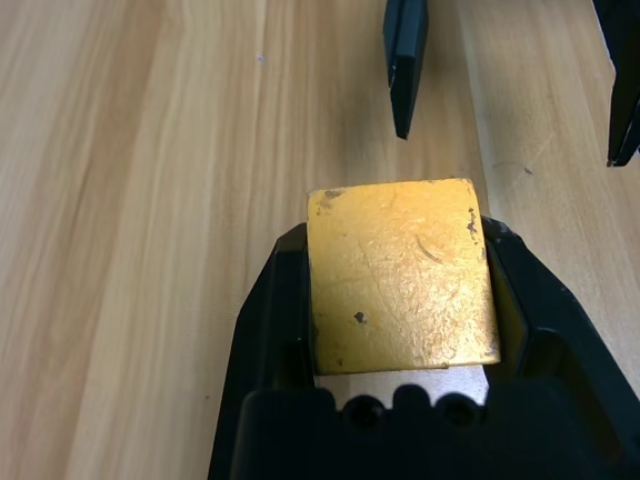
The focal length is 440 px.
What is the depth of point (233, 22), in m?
0.32
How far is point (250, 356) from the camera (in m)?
0.08
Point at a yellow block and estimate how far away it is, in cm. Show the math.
Location: (402, 275)
Opposite edges: (395, 182), (408, 369)
Size in the image = sqrt((408 - 395)**2 + (369 - 182)**2) = 187 px
Real size ~ 4.5 cm
Distance from the camera = focal length * real size / size in the image = 440 * 4.5 / 187 = 10.6 cm
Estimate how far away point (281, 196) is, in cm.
26.2
